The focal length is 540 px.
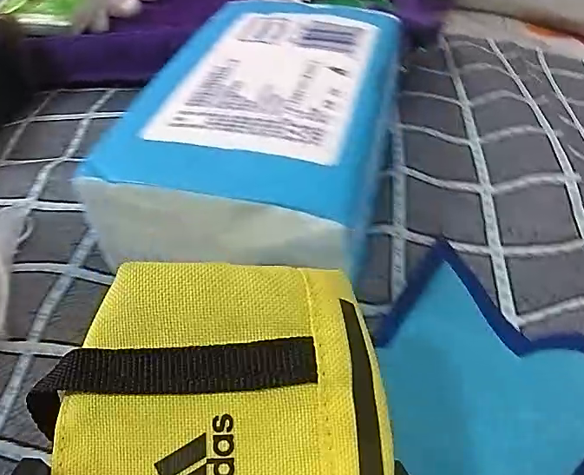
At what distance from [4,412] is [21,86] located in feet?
0.75

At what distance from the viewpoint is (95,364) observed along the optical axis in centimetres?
11.2

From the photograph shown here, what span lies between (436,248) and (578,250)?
62 mm

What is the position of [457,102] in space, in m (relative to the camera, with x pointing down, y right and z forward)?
(-0.080, 0.097, 0.294)

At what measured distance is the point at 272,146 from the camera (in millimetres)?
164

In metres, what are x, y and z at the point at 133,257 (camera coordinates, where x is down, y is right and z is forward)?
(0.006, -0.055, 0.180)

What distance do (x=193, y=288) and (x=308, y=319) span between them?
2.8cm

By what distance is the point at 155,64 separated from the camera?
29.9 cm

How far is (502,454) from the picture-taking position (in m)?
0.14

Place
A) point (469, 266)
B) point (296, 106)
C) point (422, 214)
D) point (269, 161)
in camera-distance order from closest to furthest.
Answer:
1. point (269, 161)
2. point (296, 106)
3. point (469, 266)
4. point (422, 214)

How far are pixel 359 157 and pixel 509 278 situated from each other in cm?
8.4

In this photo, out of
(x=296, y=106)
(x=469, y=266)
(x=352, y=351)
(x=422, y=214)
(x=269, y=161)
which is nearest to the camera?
(x=352, y=351)

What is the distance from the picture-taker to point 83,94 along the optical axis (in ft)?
1.02

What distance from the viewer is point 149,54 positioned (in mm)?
294

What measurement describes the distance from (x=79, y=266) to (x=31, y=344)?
40 millimetres

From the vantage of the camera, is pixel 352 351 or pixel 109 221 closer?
pixel 352 351

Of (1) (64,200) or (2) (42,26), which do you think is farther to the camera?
(2) (42,26)

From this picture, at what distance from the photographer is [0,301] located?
0.19 meters

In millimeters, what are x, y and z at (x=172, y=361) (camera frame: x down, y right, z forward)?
(27, -26, 113)

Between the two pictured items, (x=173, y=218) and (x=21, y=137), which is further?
(x=21, y=137)

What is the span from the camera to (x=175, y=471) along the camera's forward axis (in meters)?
0.10

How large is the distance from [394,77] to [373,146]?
0.244 ft

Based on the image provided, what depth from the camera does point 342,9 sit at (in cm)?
24.6
